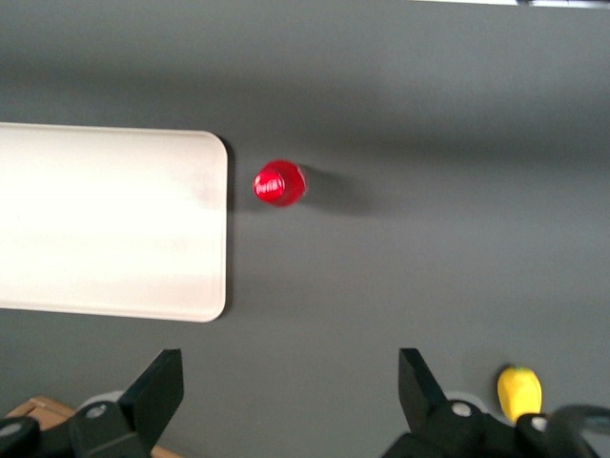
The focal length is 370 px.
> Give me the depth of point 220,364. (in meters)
The camera is 0.549m from point 220,364.
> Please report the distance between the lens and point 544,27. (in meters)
Somewhere near 0.462m.
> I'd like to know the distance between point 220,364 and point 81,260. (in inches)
Just about 10.0in.
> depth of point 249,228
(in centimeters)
The camera is 51.6cm from point 249,228.
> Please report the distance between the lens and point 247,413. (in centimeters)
Roughly 55.9cm.
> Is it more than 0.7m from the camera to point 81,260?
No
